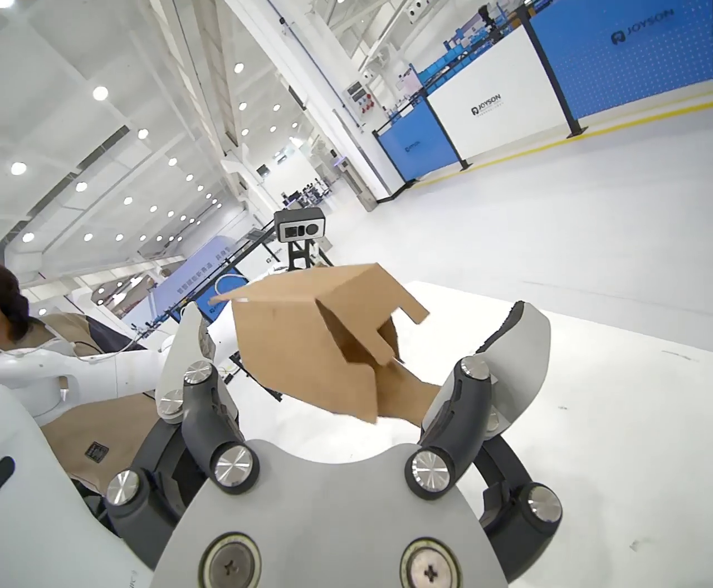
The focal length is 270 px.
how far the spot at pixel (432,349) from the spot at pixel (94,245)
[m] around 6.08 metres
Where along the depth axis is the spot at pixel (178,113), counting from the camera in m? around 3.96 metres
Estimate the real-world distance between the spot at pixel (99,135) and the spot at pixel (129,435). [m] around 4.31 metres
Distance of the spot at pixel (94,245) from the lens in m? around 4.61 metres
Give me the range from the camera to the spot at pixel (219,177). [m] around 5.26 metres
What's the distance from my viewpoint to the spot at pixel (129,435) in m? around 0.68 metres
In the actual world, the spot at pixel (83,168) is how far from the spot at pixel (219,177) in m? around 2.14 metres
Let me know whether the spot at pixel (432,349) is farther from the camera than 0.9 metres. no
